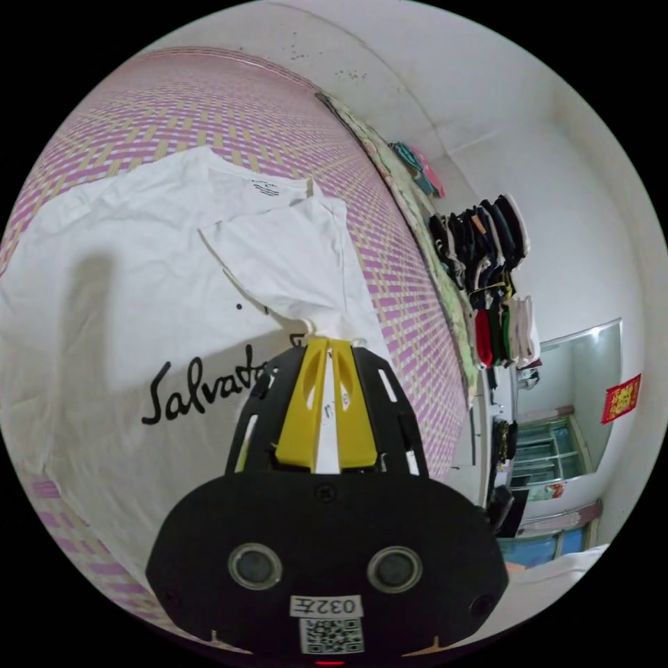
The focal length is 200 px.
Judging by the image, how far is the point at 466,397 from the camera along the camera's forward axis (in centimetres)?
85.3

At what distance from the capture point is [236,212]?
221mm

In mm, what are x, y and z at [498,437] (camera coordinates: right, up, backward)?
(2161, -1338, -1795)

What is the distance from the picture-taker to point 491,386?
1824mm

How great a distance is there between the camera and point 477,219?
2.607 ft

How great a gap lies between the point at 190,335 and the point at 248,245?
5.31 inches

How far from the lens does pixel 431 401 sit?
0.520 metres

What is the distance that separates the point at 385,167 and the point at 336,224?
3.142 ft

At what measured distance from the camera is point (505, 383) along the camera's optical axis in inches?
76.48

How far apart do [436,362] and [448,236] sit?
717 millimetres

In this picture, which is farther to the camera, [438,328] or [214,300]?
[438,328]

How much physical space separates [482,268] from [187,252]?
4.398 ft

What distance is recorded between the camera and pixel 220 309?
18.8 centimetres

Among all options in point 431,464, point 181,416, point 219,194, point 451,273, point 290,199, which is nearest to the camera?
point 181,416

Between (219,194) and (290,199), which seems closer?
(219,194)

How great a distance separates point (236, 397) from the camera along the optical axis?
0.584 feet

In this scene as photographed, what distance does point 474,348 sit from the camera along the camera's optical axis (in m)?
0.889

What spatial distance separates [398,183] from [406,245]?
555 mm

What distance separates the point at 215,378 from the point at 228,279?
11.0 cm

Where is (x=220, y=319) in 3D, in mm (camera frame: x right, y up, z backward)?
(-118, 15, -186)

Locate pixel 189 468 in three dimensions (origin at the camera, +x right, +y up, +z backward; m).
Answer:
(-0.133, -0.120, -0.124)

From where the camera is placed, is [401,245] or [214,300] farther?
[401,245]

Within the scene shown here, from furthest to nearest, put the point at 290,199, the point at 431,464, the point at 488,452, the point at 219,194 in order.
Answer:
1. the point at 488,452
2. the point at 431,464
3. the point at 290,199
4. the point at 219,194
